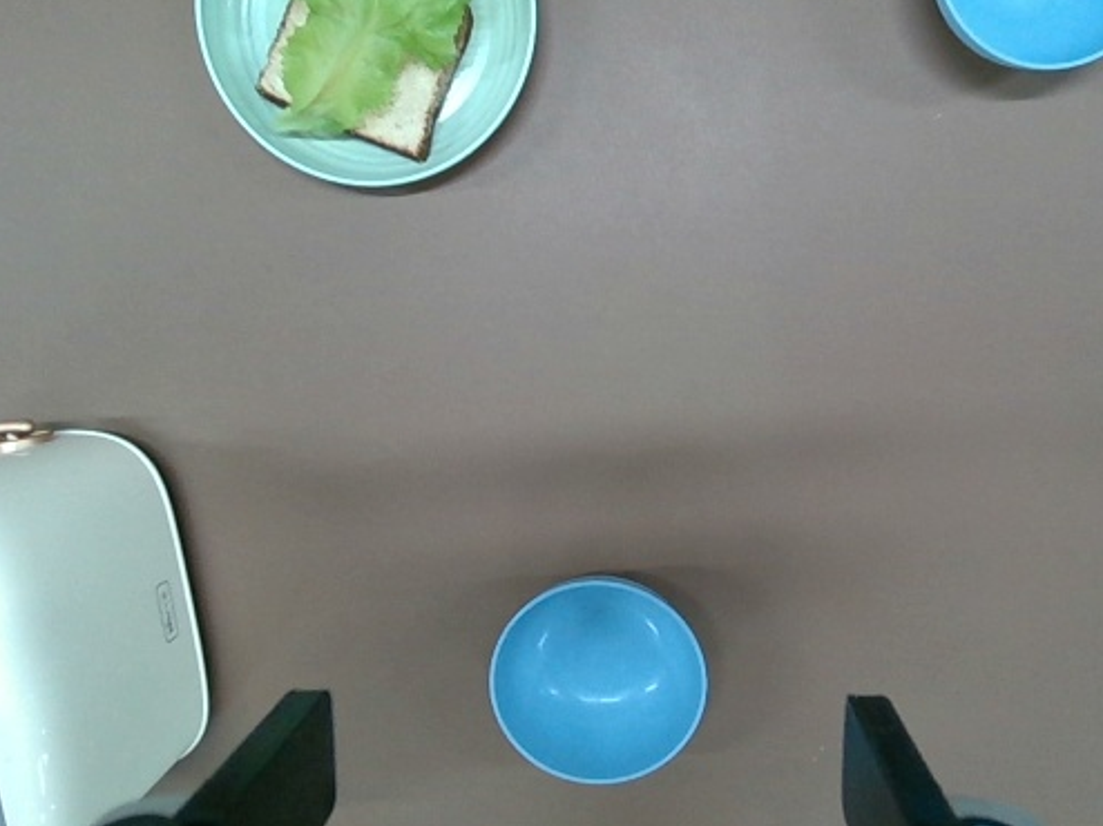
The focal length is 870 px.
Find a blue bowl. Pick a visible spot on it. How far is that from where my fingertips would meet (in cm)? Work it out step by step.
Where the fingertips would meet: pixel (593, 714), depth ≈ 16.4 cm
Blue bowl: pixel (595, 682), depth ≈ 57.7 cm
Forward = object depth - fingertip depth = 57.7 - 16.4 = 41.3 cm
Right of the fingertips ≈ -2.5 cm
Down from the fingertips ≈ 13.5 cm
Straight-line distance = sqrt(forward^2 + right^2 + down^2) = sqrt(41.3^2 + (-2.5)^2 + 13.5^2) = 43.5 cm
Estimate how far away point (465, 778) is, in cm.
60.2
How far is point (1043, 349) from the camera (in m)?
0.556
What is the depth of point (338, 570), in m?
0.579
